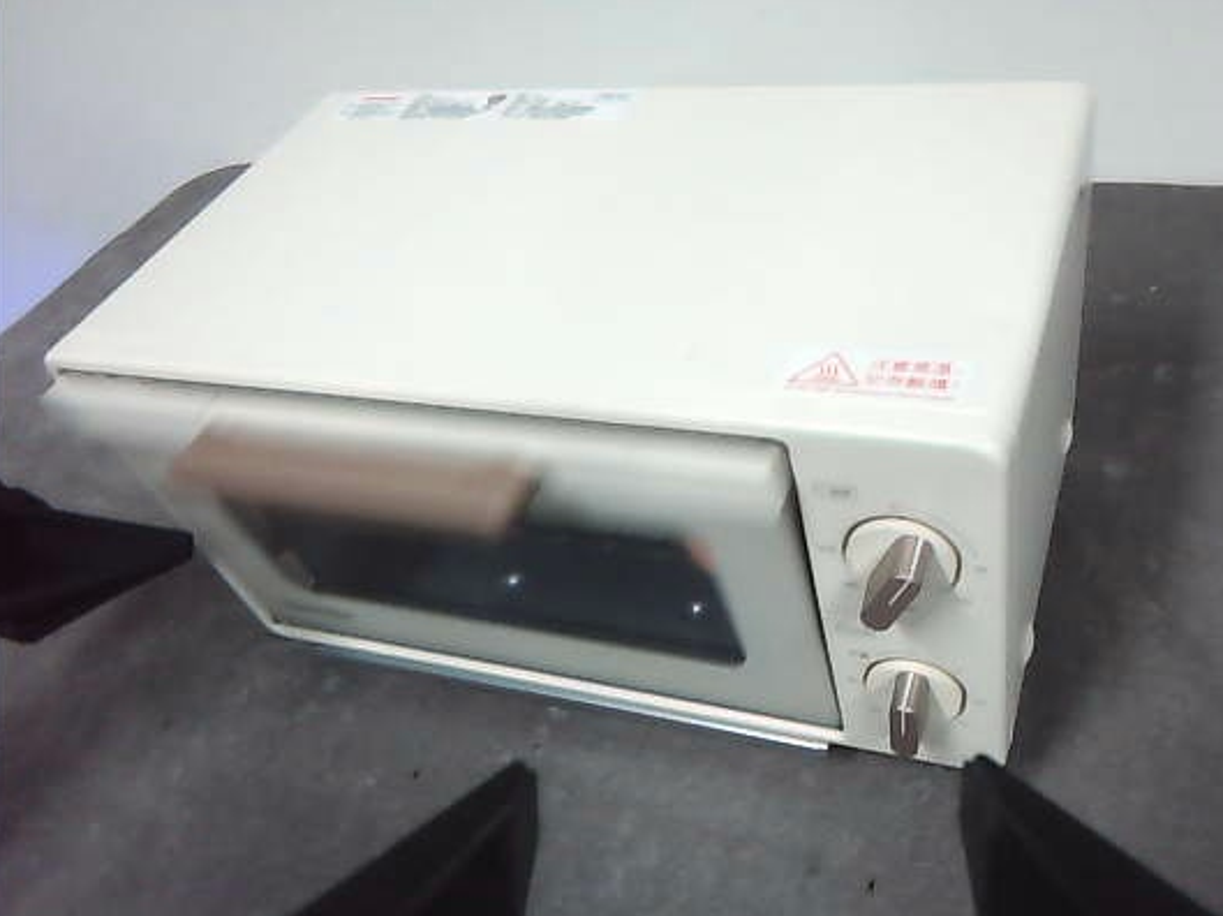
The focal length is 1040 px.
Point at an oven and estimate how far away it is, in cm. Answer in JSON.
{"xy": [639, 269], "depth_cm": 36.4}
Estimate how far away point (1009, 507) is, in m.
0.298
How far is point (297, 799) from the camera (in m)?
0.488
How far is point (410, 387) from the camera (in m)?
0.341
